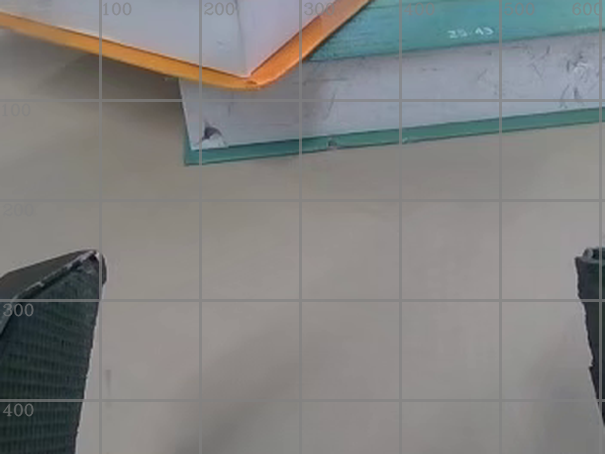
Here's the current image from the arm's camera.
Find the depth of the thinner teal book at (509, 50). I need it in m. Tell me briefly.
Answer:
Measured from the camera, the thinner teal book at (509, 50) is 0.184m away.
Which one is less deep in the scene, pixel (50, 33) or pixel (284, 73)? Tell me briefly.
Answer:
From the camera's viewpoint, the closer of pixel (50, 33) and pixel (284, 73) is pixel (284, 73).
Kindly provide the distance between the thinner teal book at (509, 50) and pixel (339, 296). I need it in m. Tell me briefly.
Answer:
The distance from the thinner teal book at (509, 50) to pixel (339, 296) is 0.087m.
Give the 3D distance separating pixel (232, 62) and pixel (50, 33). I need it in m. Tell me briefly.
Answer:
The estimated distance from pixel (50, 33) to pixel (232, 62) is 0.070m.
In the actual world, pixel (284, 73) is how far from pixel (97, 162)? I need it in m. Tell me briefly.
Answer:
The segment joining pixel (284, 73) and pixel (97, 162) has a length of 0.062m.
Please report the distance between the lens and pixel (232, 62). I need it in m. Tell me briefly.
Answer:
The camera sees pixel (232, 62) at a depth of 0.166m.
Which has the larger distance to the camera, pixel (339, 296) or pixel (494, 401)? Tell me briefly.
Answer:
Of pixel (339, 296) and pixel (494, 401), the more remote from the camera is pixel (339, 296).
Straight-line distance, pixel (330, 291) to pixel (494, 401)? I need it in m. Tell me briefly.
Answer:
The segment joining pixel (330, 291) and pixel (494, 401) has a length of 0.041m.
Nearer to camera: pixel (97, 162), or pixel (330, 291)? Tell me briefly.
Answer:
Of pixel (97, 162) and pixel (330, 291), the camera is closer to pixel (330, 291).
